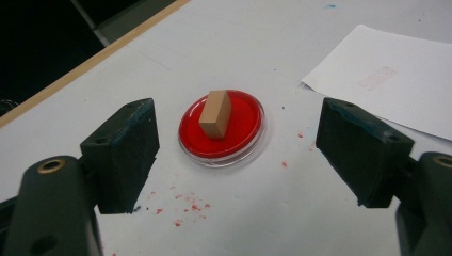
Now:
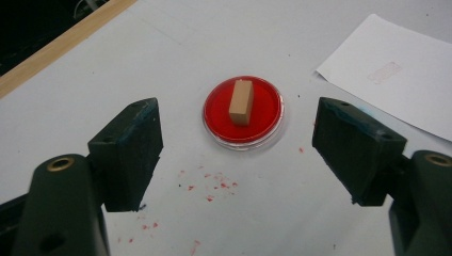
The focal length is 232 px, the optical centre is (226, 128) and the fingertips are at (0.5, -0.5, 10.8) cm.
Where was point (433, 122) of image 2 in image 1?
[434, 124]
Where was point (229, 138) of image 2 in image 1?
[203, 153]
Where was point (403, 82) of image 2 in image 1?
[399, 85]
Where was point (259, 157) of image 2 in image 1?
[237, 174]
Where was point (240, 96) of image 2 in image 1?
[212, 105]
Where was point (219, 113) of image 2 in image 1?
[194, 128]
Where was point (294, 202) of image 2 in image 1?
[275, 226]
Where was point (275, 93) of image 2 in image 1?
[254, 104]
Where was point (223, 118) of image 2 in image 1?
[198, 133]
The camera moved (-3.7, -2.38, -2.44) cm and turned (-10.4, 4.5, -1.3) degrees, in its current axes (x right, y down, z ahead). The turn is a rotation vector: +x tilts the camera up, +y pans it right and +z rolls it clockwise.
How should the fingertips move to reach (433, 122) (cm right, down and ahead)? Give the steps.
In image 1: (434, 124)
Lens distortion: small
Corrected for the turn = (434, 124) rotated by (10.4, -4.5, 1.3) degrees = (407, 87)
Parallax in y = 87 - 122 = -35 px
Pixels from centre = 87 - 128 = -41 px
Depth = (focal length * move down - pixels from centre * move ahead) / parallax = (232 * (-2.38) - (-41) * (-2.44)) / (-35) = (-552.16 - 100.04) / (-35) = -652.2 / (-35) = 18.6 cm
Right of the camera ≈ 16.8 cm
Down from the camera ≈ -0.5 cm
From the fingertips = (right, down, depth) - fingertips = (16.8, -0.5, 18.6) - (0.5, -0.5, 10.8) = (16.3, 0.0, 7.8) cm
Between the fingers? no
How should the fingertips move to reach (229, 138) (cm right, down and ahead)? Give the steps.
In image 1: (203, 153)
Lens distortion: small
Corrected for the turn = (203, 153) rotated by (10.4, -4.5, 1.3) degrees = (184, 110)
Parallax in x = 184 - 229 = -45 px
Pixels from centre = 184 - 226 = -42 px
Depth = (focal length * move right - pixels from centre * move ahead) / parallax = (232 * (-3.7) - (-42) * (-2.44)) / (-45) = (-858.4 - 102.48) / (-45) = -960.88 / (-45) = 21.4 cm
Right of the camera = (x - centre x) * depth / focal length = (229 - 226) * 21.4 / 232 = 0.3 cm
Down from the camera = (y - centre y) * depth / focal length = (138 - 128) * 21.4 / 232 = 0.9 cm
From the fingertips = (right, down, depth) - fingertips = (0.3, 0.9, 21.4) - (0.5, -0.5, 10.8) = (-0.2, 1.4, 10.6) cm
Between the fingers? no
